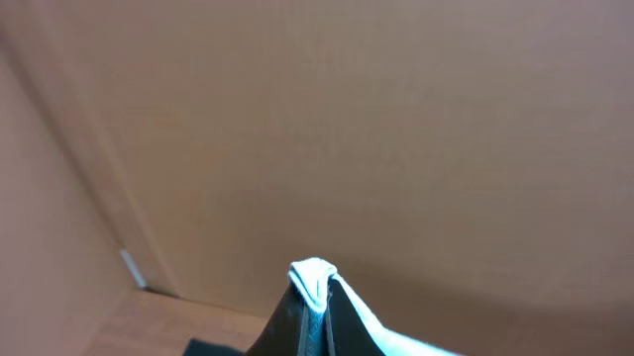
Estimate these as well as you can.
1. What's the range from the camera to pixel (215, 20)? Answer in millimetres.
338 millimetres
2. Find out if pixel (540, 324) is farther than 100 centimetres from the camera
no
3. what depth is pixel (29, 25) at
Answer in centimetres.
38.8 centimetres
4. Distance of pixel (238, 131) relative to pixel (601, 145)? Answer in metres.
0.419 metres
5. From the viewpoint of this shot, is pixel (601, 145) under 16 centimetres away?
no
